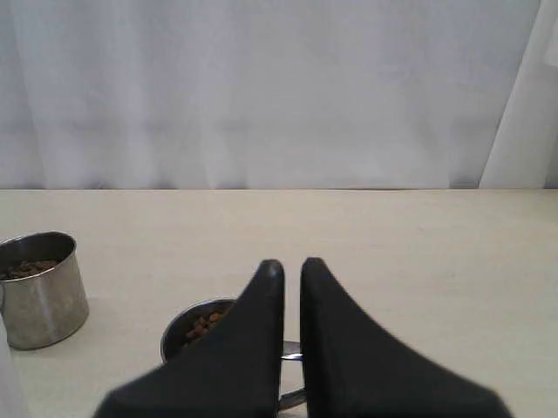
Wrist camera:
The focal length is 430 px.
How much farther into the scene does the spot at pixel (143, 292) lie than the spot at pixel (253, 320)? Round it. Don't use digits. forty centimetres
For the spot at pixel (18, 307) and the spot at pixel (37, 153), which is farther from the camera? the spot at pixel (37, 153)
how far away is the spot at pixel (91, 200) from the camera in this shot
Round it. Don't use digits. seventy centimetres
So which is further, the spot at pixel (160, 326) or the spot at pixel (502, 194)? the spot at pixel (502, 194)
